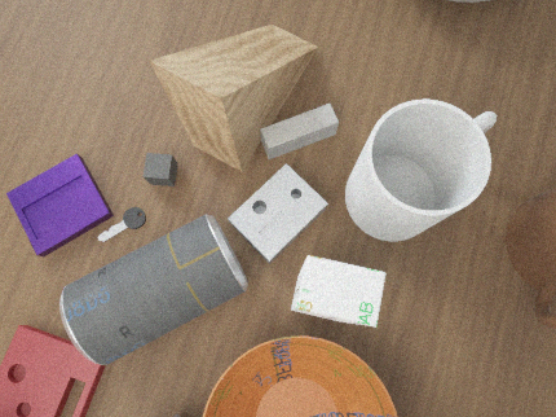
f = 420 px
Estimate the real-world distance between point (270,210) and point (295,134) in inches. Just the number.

2.6

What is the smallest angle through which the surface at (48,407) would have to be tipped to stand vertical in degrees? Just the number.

89

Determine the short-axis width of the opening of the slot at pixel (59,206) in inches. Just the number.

1.2

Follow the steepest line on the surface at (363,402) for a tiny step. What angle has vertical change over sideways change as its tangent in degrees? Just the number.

54

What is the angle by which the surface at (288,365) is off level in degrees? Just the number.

51

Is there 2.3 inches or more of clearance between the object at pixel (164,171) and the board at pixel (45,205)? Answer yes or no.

No.

